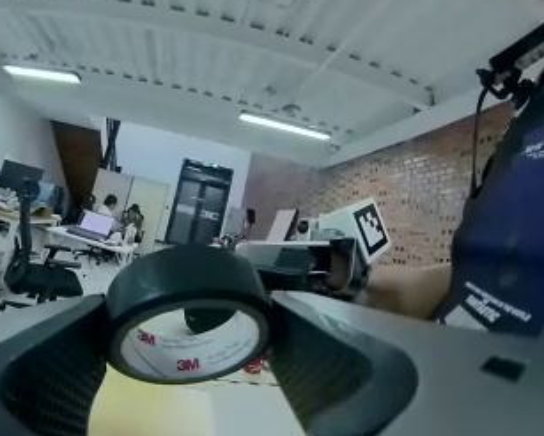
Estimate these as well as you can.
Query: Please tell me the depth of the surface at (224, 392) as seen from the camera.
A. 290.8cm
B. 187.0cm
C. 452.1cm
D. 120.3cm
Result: B
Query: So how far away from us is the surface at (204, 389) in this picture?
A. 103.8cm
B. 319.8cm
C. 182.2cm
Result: C
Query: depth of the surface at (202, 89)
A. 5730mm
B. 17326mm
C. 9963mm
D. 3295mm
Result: D
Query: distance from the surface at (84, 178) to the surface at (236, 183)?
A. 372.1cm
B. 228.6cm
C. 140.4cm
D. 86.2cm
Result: A
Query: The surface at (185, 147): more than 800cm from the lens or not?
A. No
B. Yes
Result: A
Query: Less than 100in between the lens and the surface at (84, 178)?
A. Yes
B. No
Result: B
